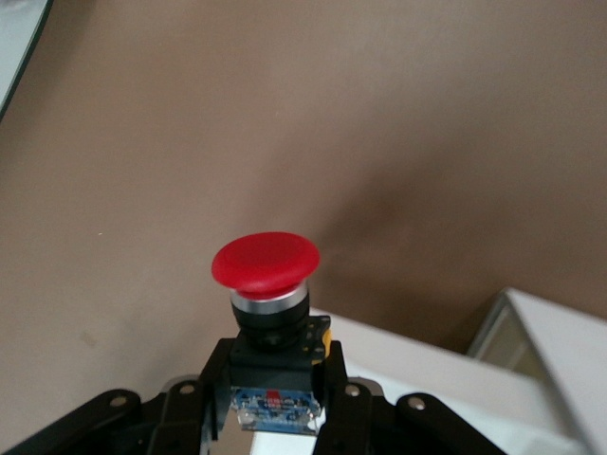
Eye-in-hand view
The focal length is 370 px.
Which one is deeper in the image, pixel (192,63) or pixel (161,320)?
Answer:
Pixel (161,320).
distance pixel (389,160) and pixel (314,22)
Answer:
16.2 cm.
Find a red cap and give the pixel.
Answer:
(266,261)
